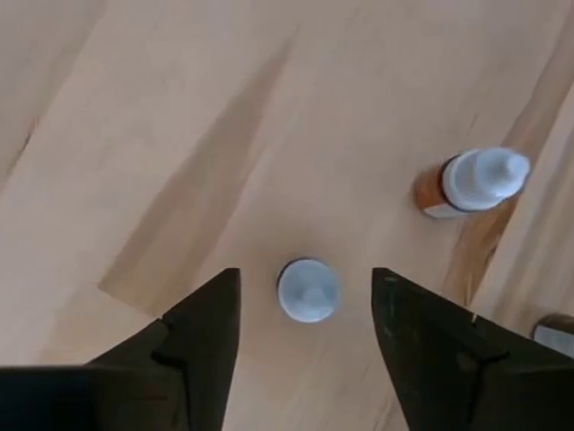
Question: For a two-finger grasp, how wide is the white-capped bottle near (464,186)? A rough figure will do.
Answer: It measures about 2 cm.

